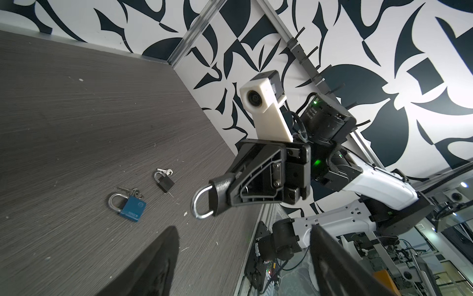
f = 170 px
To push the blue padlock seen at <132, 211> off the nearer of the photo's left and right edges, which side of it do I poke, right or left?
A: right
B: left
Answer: A
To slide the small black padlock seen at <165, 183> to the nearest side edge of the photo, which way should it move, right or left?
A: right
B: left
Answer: B
